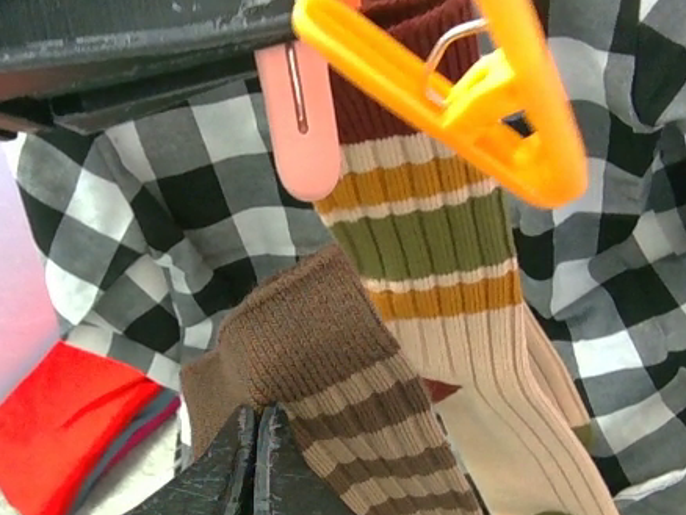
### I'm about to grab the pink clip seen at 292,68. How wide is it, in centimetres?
1.4 cm or so.

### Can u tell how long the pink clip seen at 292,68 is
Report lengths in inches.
That's around 1.3 in.

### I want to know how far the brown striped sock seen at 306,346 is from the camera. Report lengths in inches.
Looks like 5.7 in.

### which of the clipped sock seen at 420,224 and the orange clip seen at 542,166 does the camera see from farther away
The clipped sock lies farther out.

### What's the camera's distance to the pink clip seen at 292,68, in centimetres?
Its depth is about 13.1 cm.

